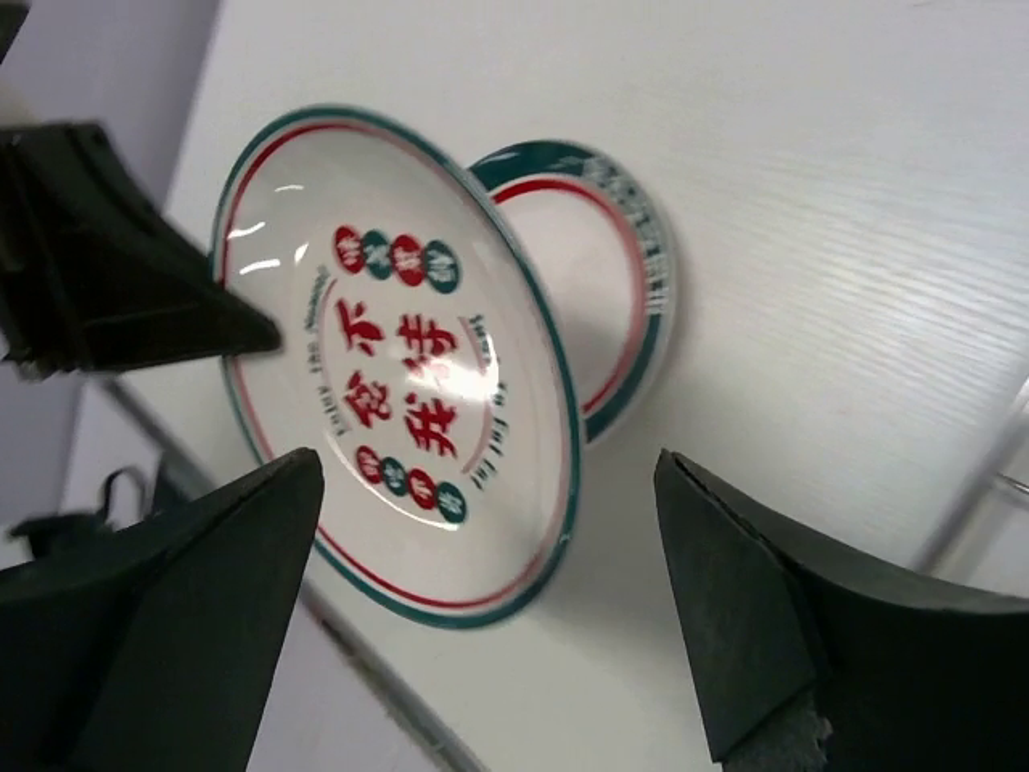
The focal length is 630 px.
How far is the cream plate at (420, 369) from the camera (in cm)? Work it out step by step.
Physical size ≈ 19.2 cm
Edges: (274, 123), (517, 609)
Size in pixels = sqrt((517 - 274)^2 + (609 - 123)^2) = 543 px
Depth = focal length * physical size / size in pixels = 630 * 19.2 / 543 = 22.3 cm
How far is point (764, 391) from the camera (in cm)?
31.7
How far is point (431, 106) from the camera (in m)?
0.465
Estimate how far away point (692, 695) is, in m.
0.328
